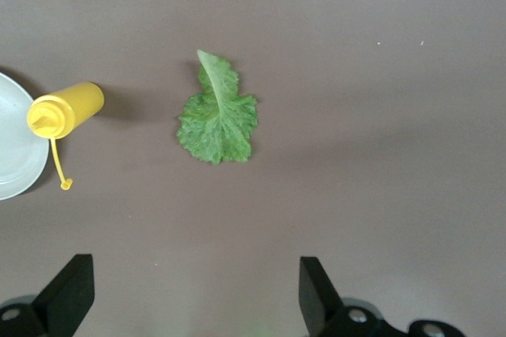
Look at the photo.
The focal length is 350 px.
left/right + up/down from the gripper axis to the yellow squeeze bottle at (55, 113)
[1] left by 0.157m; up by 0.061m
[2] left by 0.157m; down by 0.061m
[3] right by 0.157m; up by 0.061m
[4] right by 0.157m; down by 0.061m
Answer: 1
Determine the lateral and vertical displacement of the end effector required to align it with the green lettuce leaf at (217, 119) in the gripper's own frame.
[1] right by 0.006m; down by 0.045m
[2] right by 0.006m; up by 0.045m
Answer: 2
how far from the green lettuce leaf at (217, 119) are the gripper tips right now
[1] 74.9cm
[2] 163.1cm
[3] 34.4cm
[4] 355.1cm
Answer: 3
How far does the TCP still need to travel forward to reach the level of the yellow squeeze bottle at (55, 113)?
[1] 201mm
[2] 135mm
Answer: 1
